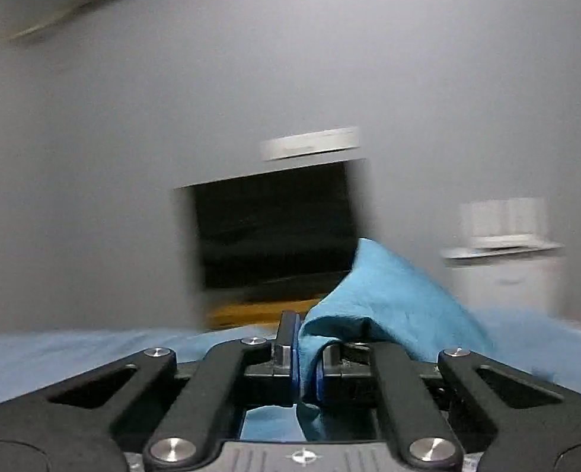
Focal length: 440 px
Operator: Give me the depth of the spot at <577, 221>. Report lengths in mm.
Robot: 1641 mm
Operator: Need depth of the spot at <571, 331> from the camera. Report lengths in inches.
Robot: 20.1 in
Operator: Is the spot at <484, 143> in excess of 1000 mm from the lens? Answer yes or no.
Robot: Yes
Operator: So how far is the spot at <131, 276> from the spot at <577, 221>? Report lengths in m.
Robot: 2.248 m
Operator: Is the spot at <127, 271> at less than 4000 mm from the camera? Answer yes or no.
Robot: Yes
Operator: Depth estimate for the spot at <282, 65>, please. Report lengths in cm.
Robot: 198.5 cm
